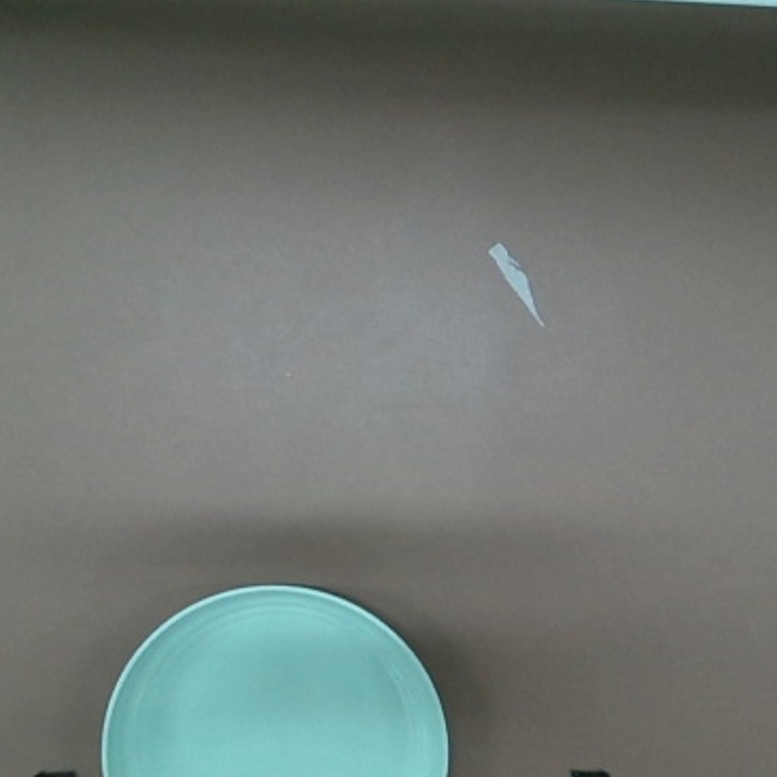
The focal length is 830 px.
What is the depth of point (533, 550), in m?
0.491
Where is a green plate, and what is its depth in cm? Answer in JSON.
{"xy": [274, 733], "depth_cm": 49.1}
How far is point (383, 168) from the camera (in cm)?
47.7
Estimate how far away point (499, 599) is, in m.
0.492
